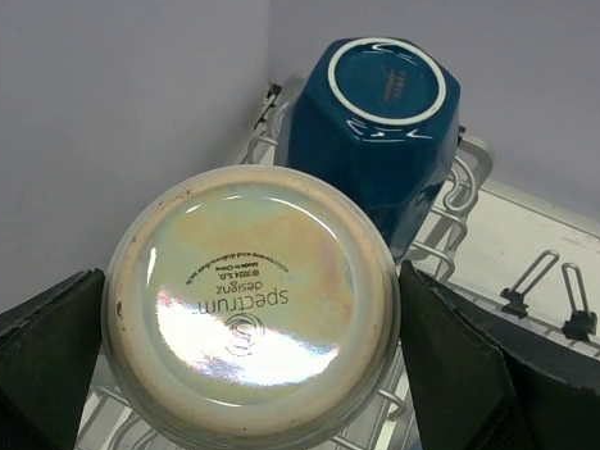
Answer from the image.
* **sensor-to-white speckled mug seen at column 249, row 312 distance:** 13.5 centimetres
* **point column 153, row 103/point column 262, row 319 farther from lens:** Point column 153, row 103
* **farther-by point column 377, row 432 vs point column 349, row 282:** 12.7 centimetres
